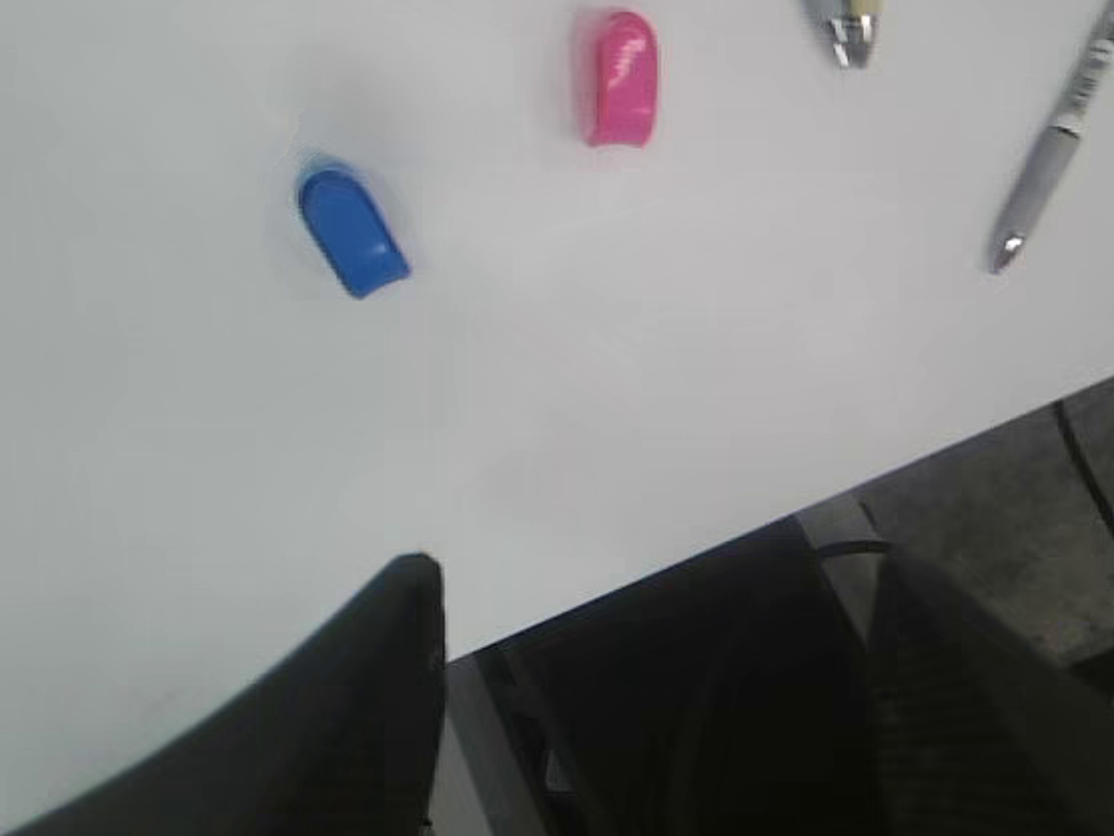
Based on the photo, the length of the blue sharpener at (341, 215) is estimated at 3 cm.
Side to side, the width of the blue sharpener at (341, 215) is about 2 cm.
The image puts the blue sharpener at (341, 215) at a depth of 26 cm.
